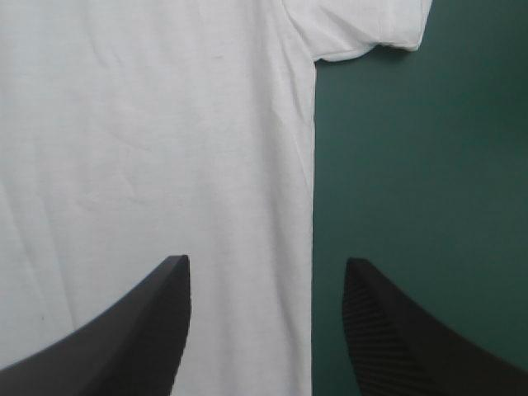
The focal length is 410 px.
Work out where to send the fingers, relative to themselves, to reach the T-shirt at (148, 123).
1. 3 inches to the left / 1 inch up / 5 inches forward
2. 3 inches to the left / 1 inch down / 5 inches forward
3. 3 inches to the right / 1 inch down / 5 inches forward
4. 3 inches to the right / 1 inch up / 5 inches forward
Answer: 1
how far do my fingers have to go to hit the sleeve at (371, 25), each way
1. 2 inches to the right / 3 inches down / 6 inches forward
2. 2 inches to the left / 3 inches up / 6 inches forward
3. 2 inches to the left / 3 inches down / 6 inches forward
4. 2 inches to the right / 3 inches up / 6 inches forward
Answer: 4
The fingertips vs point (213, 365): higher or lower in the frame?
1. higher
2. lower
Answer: 1
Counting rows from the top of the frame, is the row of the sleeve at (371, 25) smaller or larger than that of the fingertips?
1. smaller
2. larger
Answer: 1
